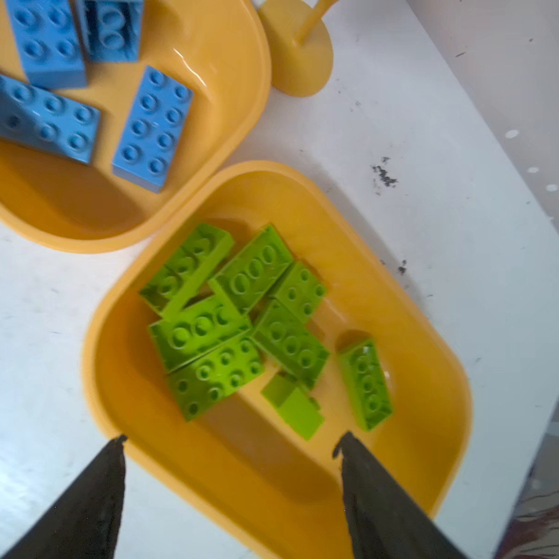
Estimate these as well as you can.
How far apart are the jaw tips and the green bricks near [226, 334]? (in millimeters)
About 123 mm.
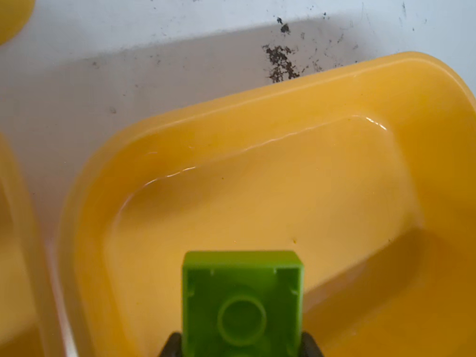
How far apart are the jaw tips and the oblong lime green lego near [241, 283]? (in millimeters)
About 27 mm.
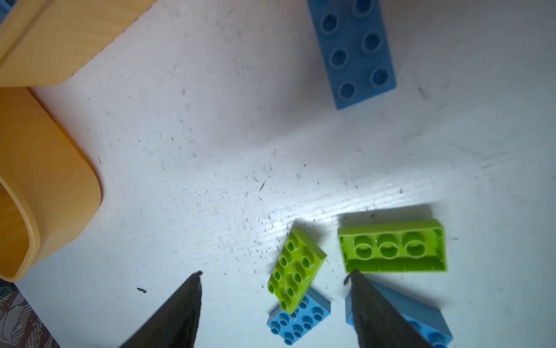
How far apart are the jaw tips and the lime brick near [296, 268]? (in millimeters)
About 68 mm.
